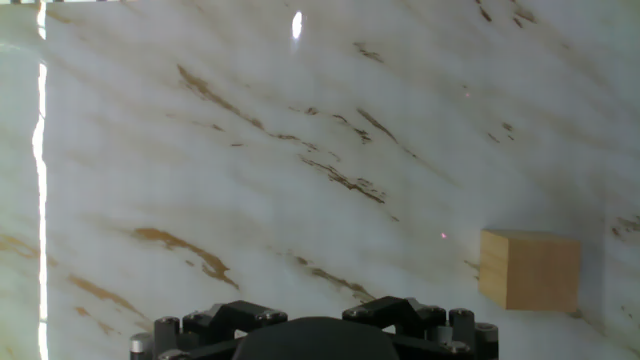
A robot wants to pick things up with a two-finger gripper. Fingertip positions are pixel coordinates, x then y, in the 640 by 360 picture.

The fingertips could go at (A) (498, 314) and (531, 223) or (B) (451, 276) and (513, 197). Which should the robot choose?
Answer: A

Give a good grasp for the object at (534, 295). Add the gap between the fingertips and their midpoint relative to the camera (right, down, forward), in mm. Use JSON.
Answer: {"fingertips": [[517, 316], [533, 220]], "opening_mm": 86, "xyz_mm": [178, 81, 399]}

